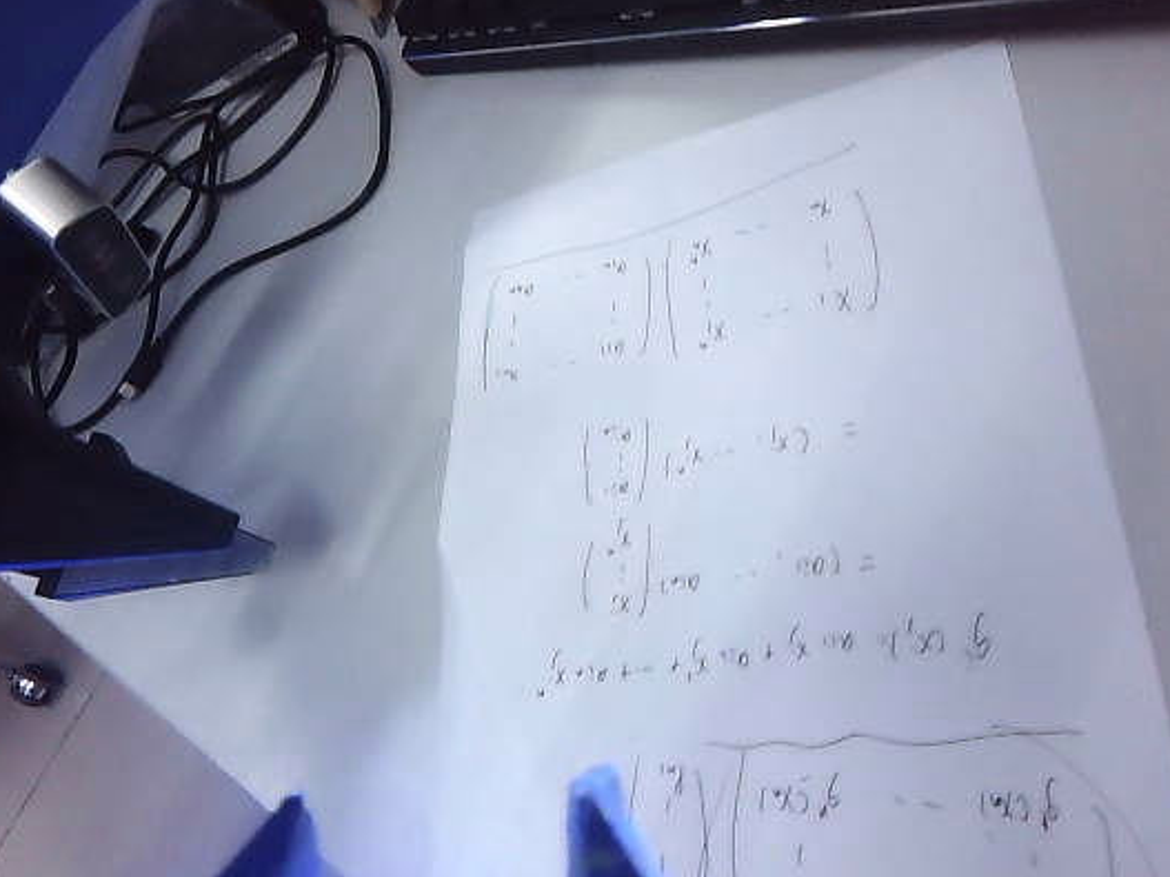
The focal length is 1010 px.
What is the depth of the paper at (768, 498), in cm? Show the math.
Actual span: about 21.5 cm
Endpoints: (445, 498), (1113, 498)
Apparent span = 1113 - 445 = 668 px
Depth = focal length * actual span / apparent span = 1010 * 21.5 / 668 = 32.5 cm
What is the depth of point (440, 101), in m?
0.482
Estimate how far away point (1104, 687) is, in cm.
25.0
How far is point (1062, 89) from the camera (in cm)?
32.3
